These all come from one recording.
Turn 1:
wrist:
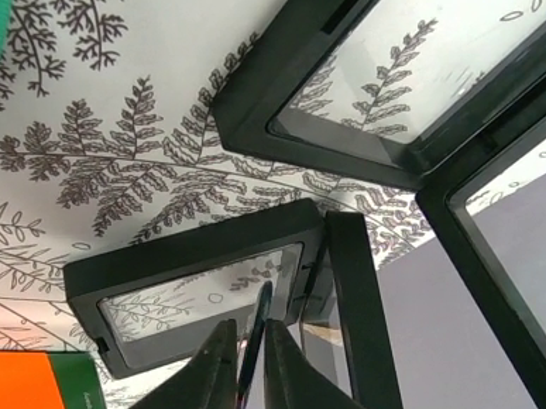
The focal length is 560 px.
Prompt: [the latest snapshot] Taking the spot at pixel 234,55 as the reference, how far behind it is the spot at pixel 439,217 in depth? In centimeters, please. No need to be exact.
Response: 4 cm

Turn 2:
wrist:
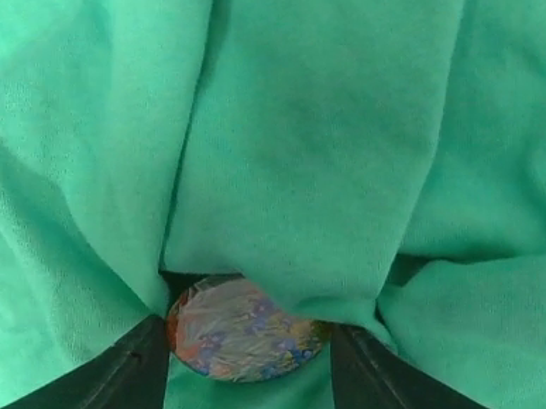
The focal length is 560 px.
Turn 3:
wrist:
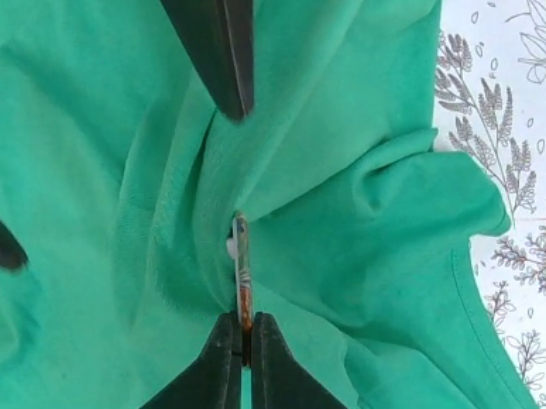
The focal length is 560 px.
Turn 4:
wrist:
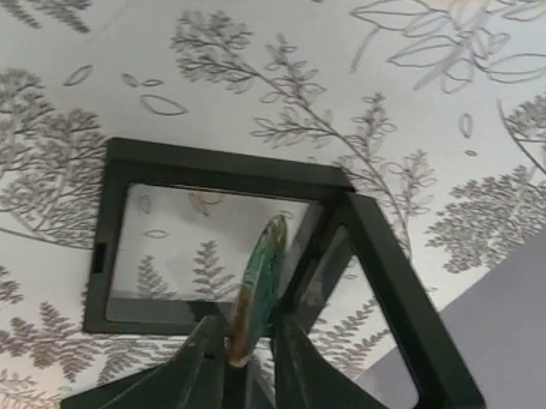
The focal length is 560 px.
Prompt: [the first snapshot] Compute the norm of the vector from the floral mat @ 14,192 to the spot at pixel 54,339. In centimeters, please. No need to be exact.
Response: 8 cm

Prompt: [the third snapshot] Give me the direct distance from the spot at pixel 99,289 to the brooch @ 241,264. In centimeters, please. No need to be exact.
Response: 17 cm

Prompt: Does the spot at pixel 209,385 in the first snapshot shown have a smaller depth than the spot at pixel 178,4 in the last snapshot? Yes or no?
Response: yes

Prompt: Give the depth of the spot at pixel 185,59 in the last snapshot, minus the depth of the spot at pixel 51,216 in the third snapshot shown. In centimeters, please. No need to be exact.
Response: -16 cm

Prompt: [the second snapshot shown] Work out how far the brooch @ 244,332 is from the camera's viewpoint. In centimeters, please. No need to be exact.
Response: 13 cm

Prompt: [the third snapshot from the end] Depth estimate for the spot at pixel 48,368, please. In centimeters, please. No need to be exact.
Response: 16 cm

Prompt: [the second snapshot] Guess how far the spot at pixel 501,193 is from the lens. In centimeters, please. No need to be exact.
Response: 13 cm

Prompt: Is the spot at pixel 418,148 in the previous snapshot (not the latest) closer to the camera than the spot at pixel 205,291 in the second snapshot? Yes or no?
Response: no

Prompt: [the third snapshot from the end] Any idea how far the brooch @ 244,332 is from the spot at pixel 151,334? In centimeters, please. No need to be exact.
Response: 2 cm

